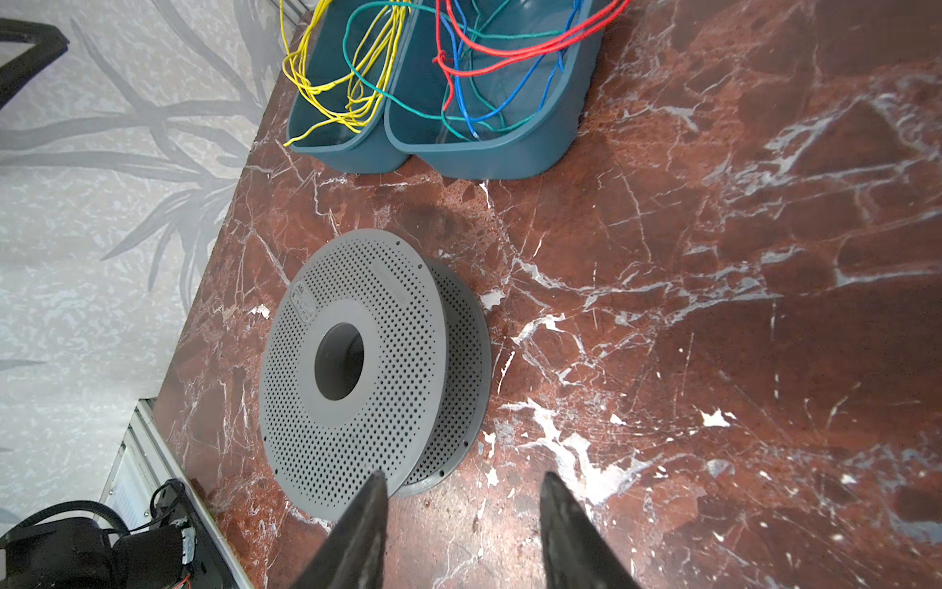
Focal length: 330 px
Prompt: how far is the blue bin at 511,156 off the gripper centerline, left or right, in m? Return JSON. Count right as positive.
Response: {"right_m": 0.041}

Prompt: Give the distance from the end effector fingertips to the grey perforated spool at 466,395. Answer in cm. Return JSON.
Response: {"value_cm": 16.9}

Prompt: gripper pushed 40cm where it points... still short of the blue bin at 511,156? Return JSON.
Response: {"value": false}

